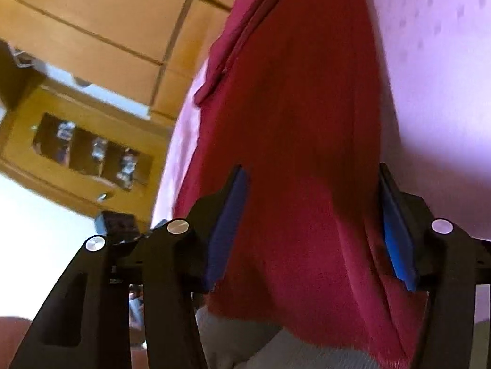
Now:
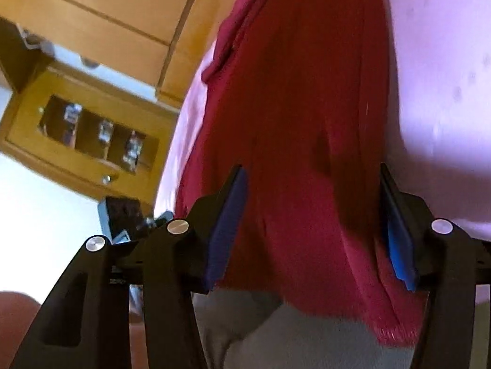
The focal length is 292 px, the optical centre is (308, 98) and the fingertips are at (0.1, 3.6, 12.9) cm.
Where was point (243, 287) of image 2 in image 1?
[241, 315]
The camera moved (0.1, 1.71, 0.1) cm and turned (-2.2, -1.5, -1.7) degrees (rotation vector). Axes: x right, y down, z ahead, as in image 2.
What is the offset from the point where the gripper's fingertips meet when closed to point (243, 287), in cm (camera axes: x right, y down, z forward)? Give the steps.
Same point in image 1: (241, 315)
Lens distortion: too large to triangulate
Depth by eye ≈ 14.7 cm
Right of the camera ≈ -4.0 cm
Down from the camera ≈ 11.5 cm
Offset = (right, down, depth) − fingertips = (-4.0, 11.5, 14.7) − (0.1, 3.6, 12.9) = (-4.1, 7.9, 1.8) cm
Between the fingers? no
